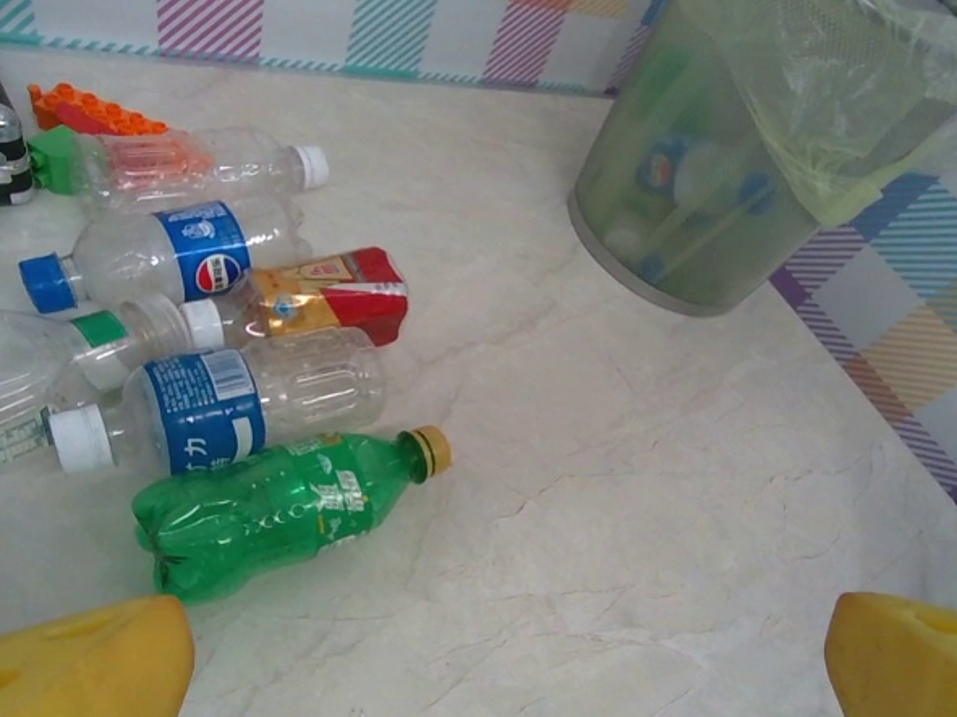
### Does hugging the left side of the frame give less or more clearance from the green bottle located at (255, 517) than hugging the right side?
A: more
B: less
B: less

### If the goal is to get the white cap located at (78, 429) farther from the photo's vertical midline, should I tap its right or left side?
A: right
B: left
A: right

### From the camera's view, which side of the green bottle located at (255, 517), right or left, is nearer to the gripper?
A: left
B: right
B: right

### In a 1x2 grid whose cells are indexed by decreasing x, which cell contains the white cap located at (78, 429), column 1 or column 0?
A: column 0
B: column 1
B: column 1

